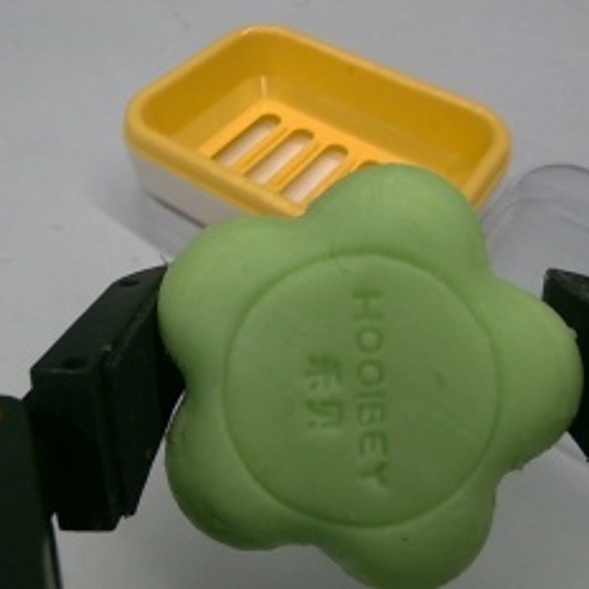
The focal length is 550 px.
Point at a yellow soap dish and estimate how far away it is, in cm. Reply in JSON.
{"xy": [277, 112], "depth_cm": 24.7}
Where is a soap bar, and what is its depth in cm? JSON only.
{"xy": [382, 366], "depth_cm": 7.0}
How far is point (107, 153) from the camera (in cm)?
24.2
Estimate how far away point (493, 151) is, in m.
0.20
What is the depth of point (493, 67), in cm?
29.2
